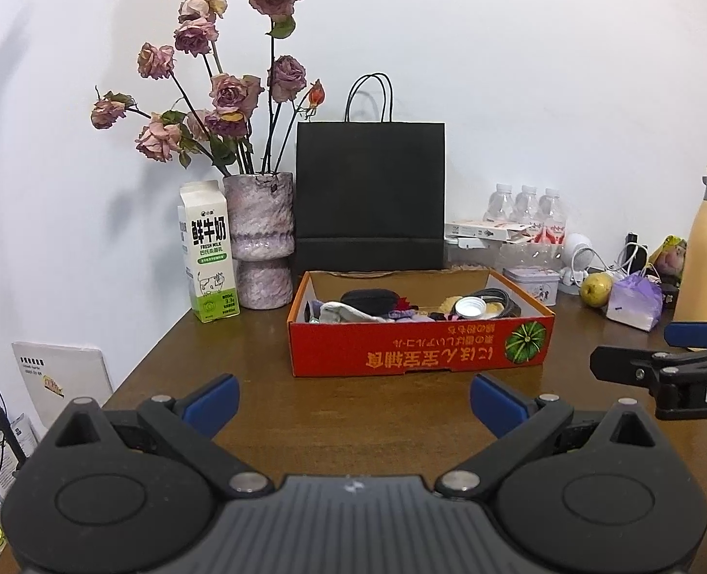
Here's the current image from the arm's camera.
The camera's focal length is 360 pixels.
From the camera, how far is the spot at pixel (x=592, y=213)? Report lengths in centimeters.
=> about 71.9 centimetres
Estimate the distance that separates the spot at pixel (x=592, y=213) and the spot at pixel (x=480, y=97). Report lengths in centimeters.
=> about 38.4 centimetres
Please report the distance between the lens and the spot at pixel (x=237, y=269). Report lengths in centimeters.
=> about 64.4 centimetres
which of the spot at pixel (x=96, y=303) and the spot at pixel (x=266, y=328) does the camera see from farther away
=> the spot at pixel (x=96, y=303)
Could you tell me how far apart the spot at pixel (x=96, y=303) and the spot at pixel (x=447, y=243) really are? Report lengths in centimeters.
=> about 82.3 centimetres
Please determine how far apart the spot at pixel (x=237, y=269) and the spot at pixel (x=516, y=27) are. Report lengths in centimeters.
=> about 79.2 centimetres
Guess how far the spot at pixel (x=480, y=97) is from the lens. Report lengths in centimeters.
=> about 64.3 centimetres
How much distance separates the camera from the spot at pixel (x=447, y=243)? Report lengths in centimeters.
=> about 61.9 centimetres
